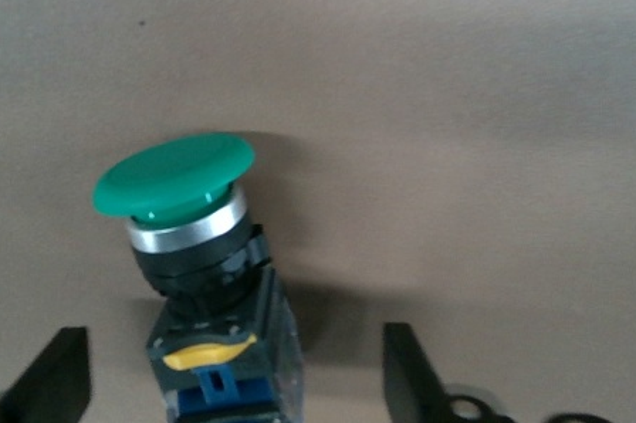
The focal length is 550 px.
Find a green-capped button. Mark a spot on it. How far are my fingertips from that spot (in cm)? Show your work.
Where the fingertips would meet: pixel (238, 341), depth ≈ 16.4 cm
Green-capped button: pixel (169, 185), depth ≈ 12.4 cm
Ahead = object depth - fingertip depth = 12.4 - 16.4 = -4.0 cm
Right of the fingertips ≈ -1.3 cm
Down from the fingertips ≈ -5.1 cm
Distance = √(ahead² + right² + down²) = √((-4.0)² + (-1.3)² + (-5.1)²) = 6.6 cm
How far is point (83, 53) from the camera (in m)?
0.143
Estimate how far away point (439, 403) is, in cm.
11.2
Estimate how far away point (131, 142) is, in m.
0.150
